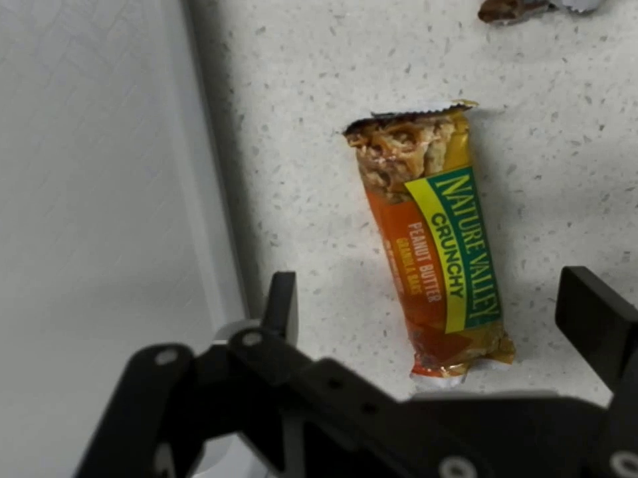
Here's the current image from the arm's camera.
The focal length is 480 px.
In camera coordinates, the spot at pixel [345, 174] has a depth of 20 cm.
The distance from the camera to the spot at pixel [178, 54] comes out to 17 cm.
The spot at pixel [373, 284] has a depth from the camera of 22 cm.
